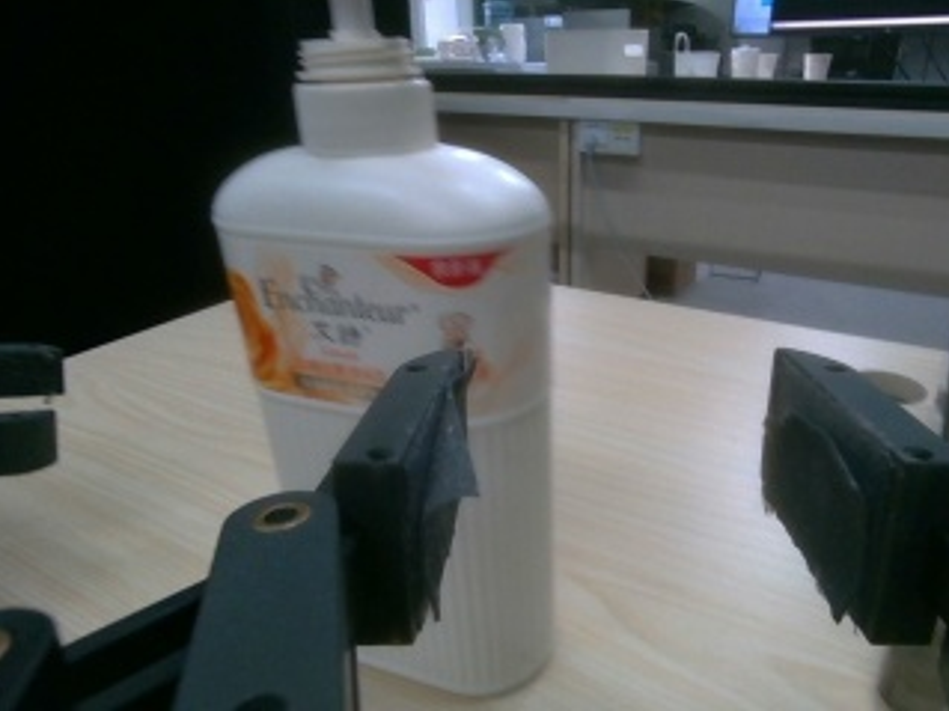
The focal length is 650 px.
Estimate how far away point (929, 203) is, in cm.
137.5
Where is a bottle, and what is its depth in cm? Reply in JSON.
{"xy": [379, 337], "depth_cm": 17.6}
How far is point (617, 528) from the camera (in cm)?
31.2
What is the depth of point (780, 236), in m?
1.540
